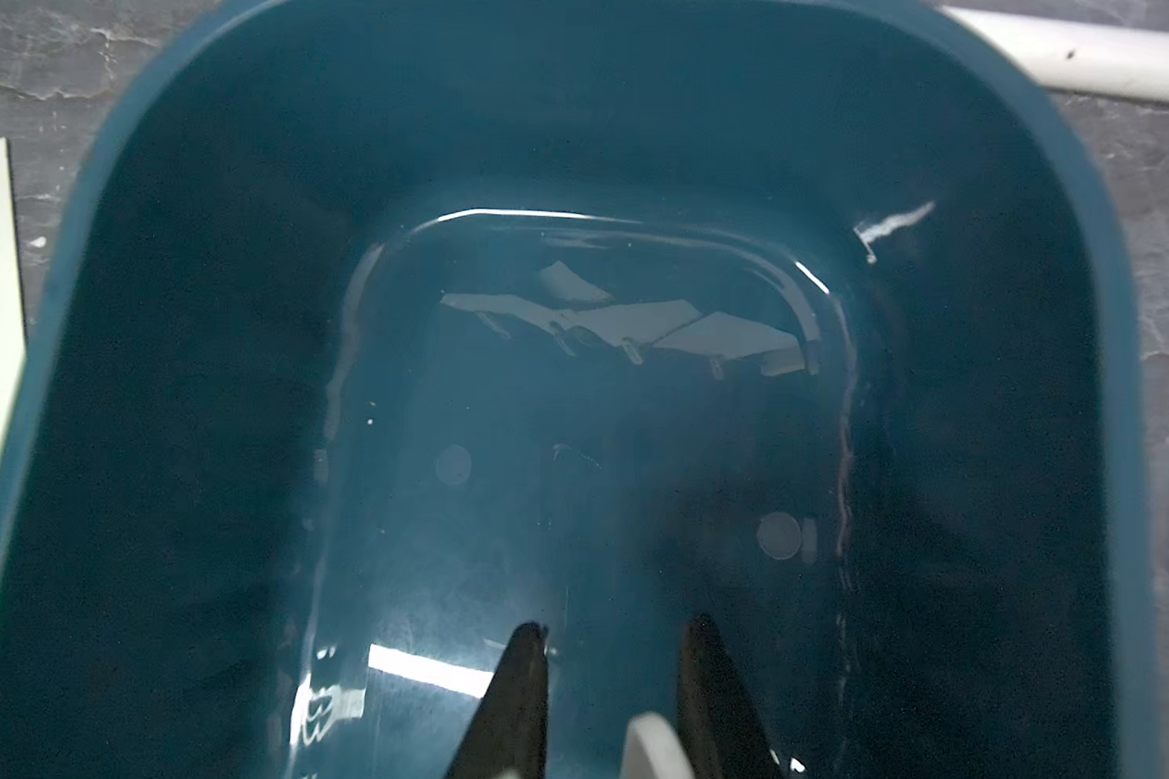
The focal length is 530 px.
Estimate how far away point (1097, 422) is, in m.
0.073
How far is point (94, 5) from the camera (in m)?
0.173
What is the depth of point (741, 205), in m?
0.139
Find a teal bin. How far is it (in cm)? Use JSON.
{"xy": [586, 295], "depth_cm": 14.5}
